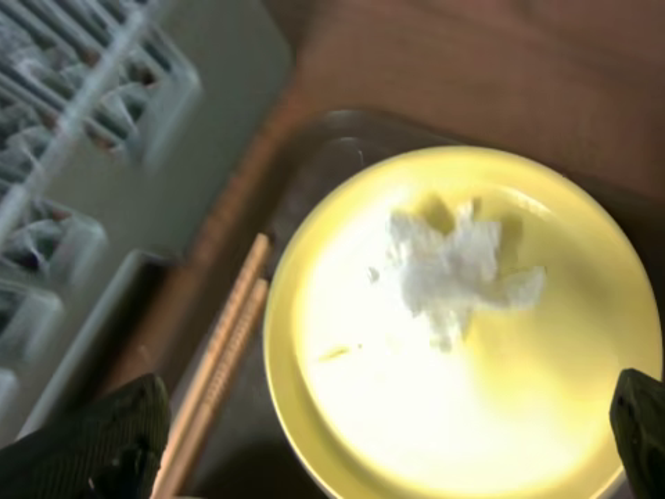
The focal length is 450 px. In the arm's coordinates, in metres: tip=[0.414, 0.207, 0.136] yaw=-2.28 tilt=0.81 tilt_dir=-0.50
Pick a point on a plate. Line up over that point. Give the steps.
Plate: pixel (417, 422)
Spot straight below the gripper: (439, 414)
Gap right in the picture: about -0.010 m
Gap up in the picture: about -0.003 m
Picture right, in the arm's axes = (cos(yaw), sin(yaw)) = (cos(-2.28), sin(-2.28)) = (-0.651, -0.759)
Picture up, in the arm's axes = (-sin(yaw), cos(yaw)) = (0.759, -0.651)
Move = gap right * picture right + gap up * picture up = -0.010 * (-0.651, -0.759) + (-0.003) * (0.759, -0.651) = (0.004, 0.010) m
Goal = tip + move = (0.414, 0.207) + (0.004, 0.010) = (0.418, 0.217) m
Distance to move = sqrt(0.004^2 + 0.010^2) = 0.011 m
Already lined up (within 0.02 m)? 0.011 < 0.02, so yes
